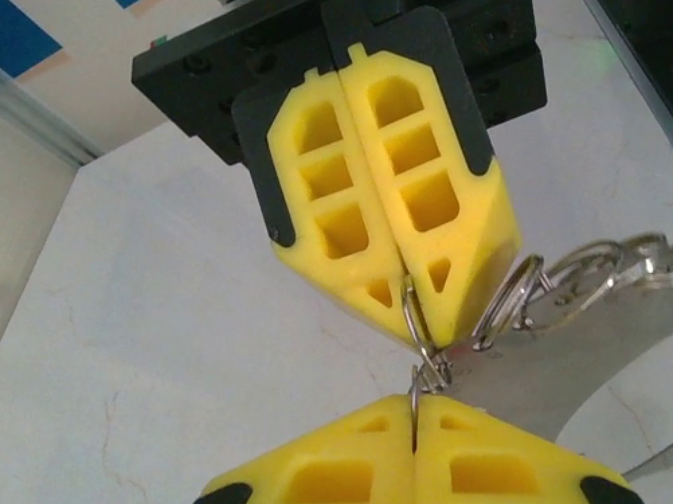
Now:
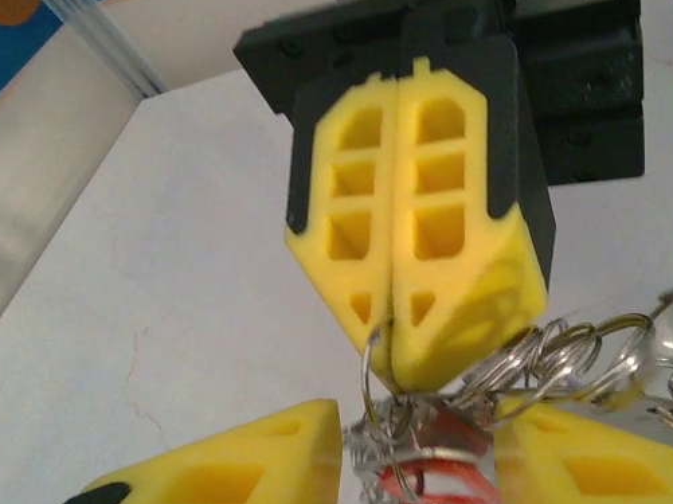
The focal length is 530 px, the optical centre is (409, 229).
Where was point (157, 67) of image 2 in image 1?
[89, 133]
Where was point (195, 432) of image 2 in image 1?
[179, 486]
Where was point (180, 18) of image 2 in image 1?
[102, 80]
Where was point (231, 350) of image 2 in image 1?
[203, 397]
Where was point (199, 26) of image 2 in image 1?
[122, 85]
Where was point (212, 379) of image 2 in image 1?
[189, 430]
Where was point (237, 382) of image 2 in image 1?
[213, 427]
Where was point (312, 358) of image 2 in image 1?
[282, 388]
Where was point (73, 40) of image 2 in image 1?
out of view
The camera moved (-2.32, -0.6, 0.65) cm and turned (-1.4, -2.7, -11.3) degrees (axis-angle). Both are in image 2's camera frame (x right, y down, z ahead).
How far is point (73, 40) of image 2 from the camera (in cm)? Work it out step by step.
Match in image 1: out of view, so can't triangulate
Depth by eye ≈ 73.1 cm
